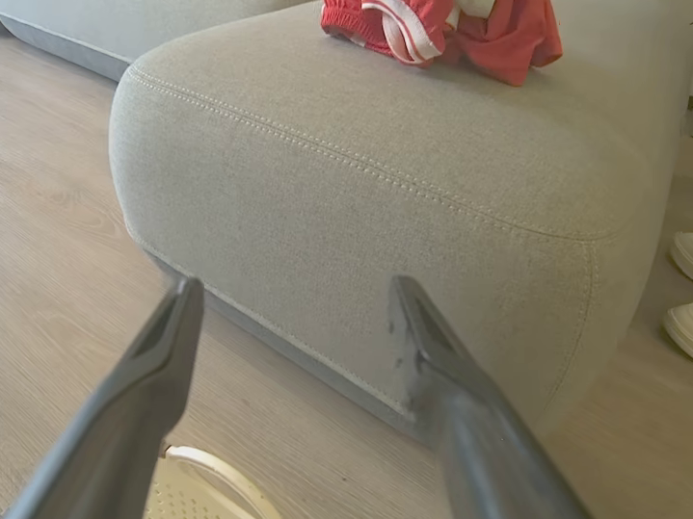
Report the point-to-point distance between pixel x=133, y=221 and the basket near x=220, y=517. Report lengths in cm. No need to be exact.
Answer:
My estimate is 37 centimetres.
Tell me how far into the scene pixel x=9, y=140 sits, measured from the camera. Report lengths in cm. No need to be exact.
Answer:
It's roughly 96 centimetres from the lens.
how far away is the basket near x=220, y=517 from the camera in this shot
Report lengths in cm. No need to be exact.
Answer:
Estimated at 38 centimetres.
